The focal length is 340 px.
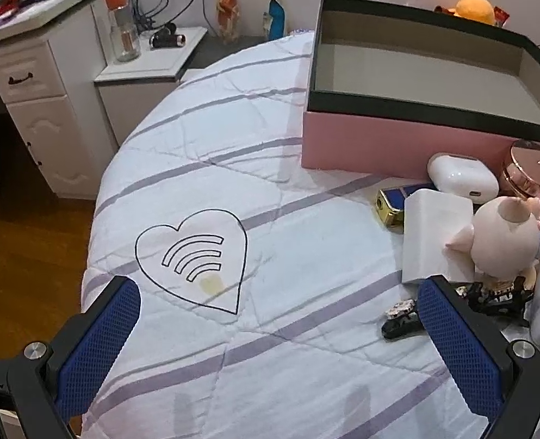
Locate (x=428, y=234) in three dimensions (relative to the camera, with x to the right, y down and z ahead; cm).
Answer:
(8.4, 1.0, 16.5)

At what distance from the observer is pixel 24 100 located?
2.615 feet

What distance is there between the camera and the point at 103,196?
22.0cm

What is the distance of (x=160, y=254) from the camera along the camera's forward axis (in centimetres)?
18.5

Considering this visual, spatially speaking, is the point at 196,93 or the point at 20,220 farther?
the point at 20,220

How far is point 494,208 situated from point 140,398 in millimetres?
193

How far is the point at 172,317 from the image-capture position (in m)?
0.162

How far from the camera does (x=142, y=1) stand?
103.1 centimetres

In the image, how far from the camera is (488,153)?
0.193 m

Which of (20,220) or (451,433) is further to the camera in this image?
(20,220)

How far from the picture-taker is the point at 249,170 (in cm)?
22.7

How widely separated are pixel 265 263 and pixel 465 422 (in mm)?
137

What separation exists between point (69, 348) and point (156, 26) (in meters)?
1.365

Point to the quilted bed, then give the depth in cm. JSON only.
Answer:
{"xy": [262, 368], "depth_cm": 14.6}

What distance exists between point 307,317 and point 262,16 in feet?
3.959

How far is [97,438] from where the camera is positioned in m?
0.126

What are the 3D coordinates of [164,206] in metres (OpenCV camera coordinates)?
(-0.067, -0.007, 0.206)

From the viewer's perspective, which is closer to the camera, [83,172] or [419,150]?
[419,150]
